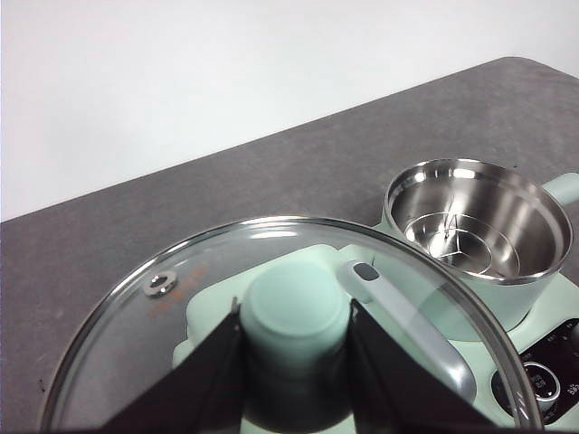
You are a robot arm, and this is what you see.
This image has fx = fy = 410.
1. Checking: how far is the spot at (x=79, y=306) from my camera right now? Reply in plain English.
That's 0.471 m.
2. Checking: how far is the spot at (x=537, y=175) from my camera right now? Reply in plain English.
That's 0.628 m.
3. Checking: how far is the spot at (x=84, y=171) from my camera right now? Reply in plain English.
That's 0.598 m.
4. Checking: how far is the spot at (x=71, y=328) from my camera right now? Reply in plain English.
That's 0.450 m.
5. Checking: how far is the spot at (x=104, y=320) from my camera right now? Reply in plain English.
That's 0.157 m.
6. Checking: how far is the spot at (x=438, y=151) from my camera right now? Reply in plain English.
That's 0.676 m.
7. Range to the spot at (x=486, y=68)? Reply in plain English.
It's about 0.893 m away.
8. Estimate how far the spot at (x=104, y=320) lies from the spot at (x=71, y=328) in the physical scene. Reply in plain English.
That's roughly 0.349 m.
